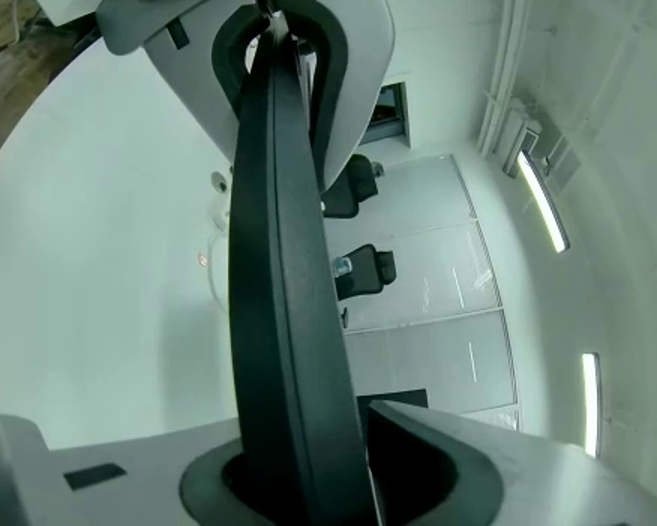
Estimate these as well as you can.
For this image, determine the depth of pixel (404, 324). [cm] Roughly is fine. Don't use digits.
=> Two hundred sixty-seven centimetres.
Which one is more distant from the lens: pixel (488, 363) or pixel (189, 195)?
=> Pixel (488, 363).
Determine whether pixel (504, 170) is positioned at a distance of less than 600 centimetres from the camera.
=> Yes.
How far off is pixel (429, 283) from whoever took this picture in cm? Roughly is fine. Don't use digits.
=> Two hundred seventy-two centimetres.
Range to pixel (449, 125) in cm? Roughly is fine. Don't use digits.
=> Two hundred eighty-eight centimetres.
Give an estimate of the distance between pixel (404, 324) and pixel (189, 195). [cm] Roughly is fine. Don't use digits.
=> Two hundred sixty-seven centimetres.
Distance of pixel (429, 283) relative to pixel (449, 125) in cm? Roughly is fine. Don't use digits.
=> Two hundred thirty-nine centimetres.
